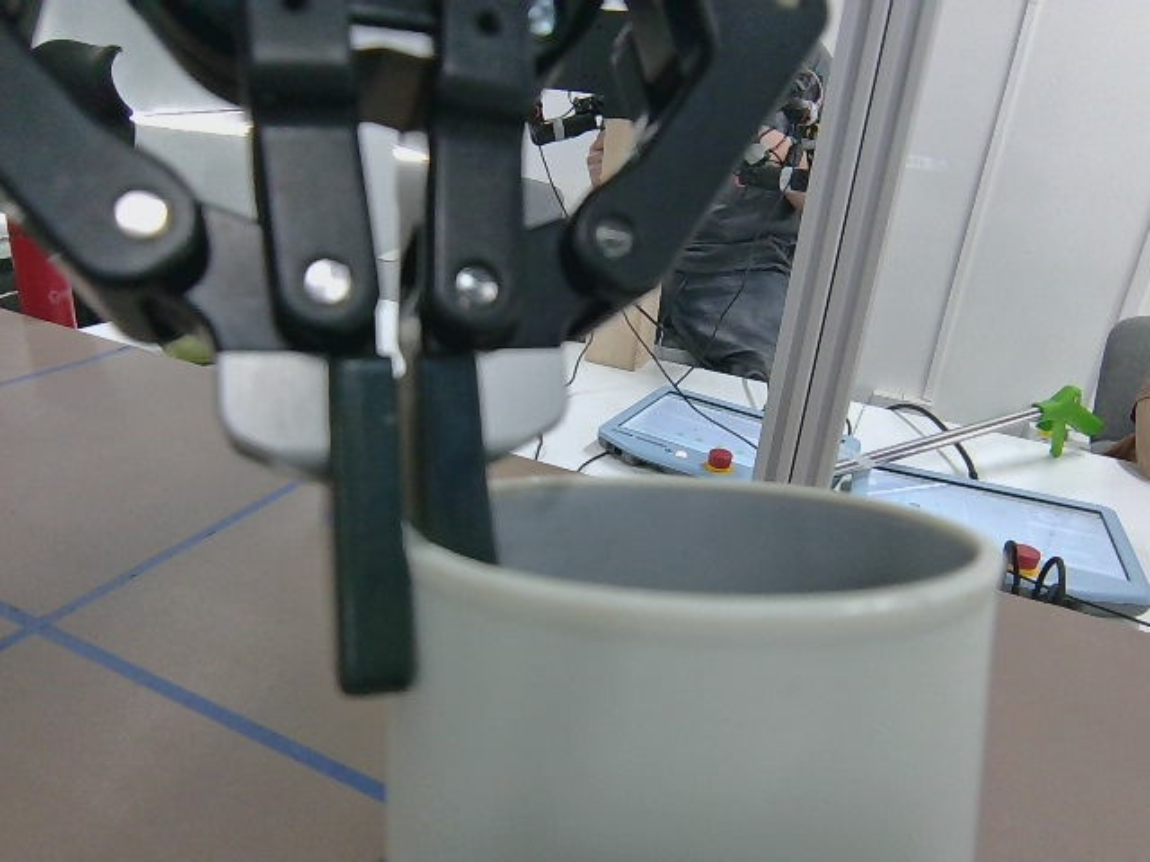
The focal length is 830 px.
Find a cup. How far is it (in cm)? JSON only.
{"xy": [701, 699], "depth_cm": 9.1}
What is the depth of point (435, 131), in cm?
10.4
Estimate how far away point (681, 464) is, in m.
1.011
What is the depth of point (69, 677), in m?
0.487
